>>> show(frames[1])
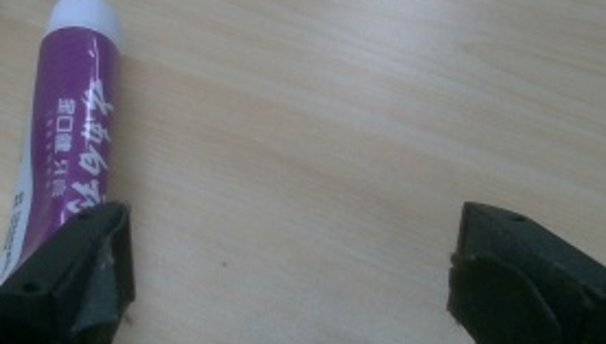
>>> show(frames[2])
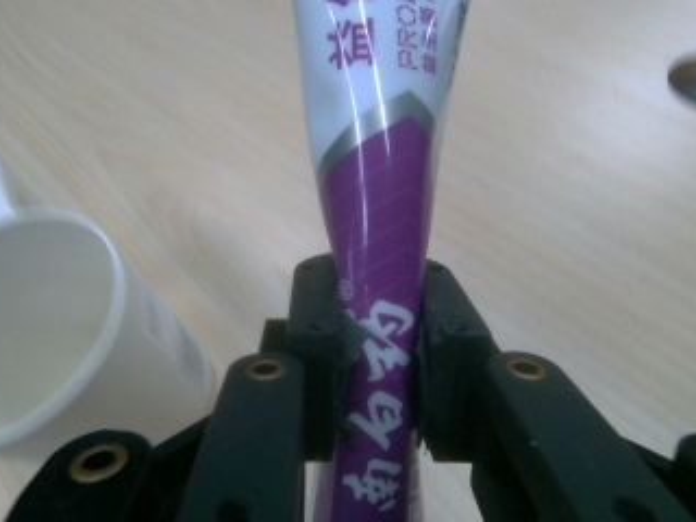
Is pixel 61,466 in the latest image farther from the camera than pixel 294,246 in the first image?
no

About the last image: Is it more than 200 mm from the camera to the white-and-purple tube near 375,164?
no

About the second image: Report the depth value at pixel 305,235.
259 mm

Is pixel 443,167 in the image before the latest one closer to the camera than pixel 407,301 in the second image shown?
no

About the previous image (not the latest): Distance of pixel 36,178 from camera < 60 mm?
no

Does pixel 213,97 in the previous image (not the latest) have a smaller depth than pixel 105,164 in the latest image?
yes

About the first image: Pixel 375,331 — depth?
136 mm

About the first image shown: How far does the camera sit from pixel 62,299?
62 mm

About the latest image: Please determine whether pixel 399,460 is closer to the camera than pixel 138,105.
yes

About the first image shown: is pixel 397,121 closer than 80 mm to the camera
no

